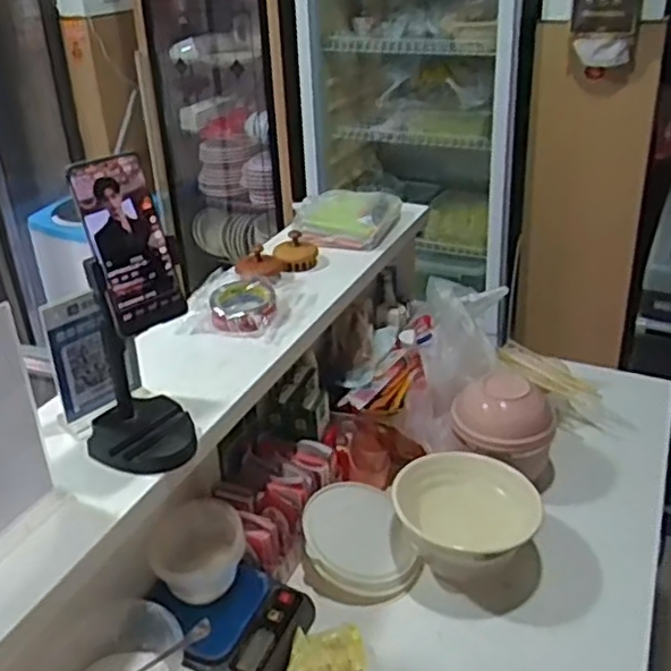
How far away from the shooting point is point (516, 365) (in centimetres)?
129.8

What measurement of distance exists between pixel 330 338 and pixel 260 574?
17.62 inches

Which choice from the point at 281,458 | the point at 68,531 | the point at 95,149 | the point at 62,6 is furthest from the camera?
the point at 95,149

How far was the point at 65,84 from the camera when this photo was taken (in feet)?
8.41

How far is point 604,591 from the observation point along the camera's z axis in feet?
3.29

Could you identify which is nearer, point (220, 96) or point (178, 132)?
point (178, 132)

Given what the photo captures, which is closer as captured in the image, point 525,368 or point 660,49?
point 525,368

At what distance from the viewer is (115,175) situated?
0.65m

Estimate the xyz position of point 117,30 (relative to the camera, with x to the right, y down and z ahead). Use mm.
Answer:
(-771, -1078, 2493)

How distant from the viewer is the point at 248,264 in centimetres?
111.8

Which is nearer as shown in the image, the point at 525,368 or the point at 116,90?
the point at 525,368

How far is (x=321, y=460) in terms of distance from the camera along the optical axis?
109.5 cm

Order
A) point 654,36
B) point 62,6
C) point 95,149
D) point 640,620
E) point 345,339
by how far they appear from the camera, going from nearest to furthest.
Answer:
point 640,620, point 345,339, point 654,36, point 62,6, point 95,149

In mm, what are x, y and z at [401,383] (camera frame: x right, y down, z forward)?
(108, 77, 1206)

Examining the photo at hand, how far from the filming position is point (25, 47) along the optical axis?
2.50 meters

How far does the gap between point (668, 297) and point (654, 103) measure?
479 mm

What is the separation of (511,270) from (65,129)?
5.591 feet

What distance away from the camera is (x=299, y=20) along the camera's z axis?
1936 millimetres

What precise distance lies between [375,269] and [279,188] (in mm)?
1194

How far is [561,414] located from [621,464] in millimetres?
163

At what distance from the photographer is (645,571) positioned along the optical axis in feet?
3.34

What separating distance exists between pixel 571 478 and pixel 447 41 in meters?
1.34

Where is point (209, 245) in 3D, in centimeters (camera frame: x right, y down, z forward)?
(-46.5, -33.3, 265.7)
